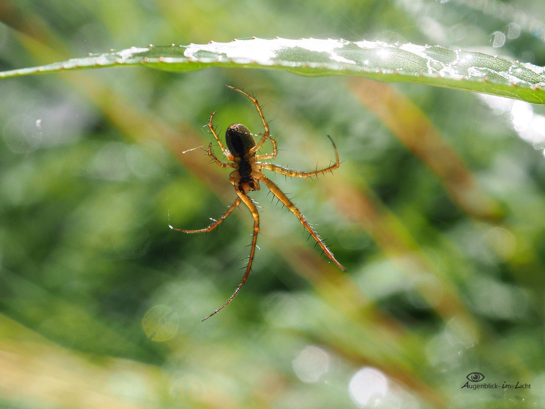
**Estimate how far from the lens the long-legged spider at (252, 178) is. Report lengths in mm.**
Around 31 mm.

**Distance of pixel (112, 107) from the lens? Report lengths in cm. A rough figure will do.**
4 cm or so.

